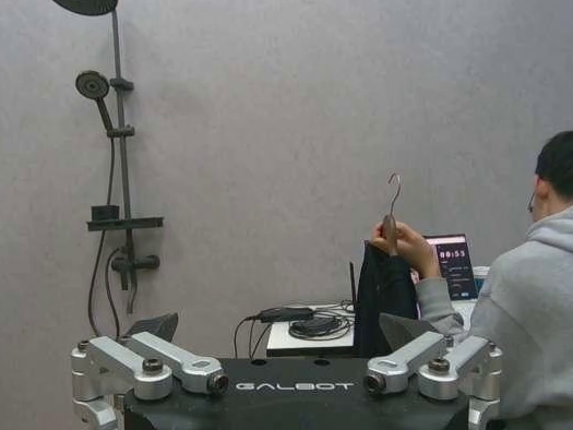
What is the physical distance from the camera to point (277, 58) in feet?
5.644

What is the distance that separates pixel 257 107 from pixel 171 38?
0.455 m

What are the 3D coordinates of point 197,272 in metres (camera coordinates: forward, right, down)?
(1.748, -0.370, 0.238)

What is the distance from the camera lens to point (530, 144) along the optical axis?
1.695 m

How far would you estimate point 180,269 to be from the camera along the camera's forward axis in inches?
68.88

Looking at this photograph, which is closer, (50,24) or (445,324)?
(445,324)

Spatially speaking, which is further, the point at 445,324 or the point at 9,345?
the point at 9,345

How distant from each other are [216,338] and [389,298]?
3.570 feet

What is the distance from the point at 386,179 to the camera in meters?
1.706

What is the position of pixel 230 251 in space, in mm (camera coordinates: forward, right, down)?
(1742, -228, 150)

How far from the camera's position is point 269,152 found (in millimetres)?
1729

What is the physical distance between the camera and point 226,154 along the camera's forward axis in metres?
1.735

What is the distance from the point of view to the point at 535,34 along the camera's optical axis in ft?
5.528

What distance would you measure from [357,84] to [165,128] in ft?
2.602

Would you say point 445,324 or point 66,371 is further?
point 66,371

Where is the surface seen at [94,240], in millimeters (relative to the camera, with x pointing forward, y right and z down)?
(1758, -812, 109)

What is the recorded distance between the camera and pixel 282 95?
1.723 metres

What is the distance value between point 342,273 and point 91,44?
4.615 feet

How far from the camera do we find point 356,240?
67.74 inches

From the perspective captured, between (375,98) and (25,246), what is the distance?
159.1cm

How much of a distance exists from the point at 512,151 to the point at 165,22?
4.821 ft
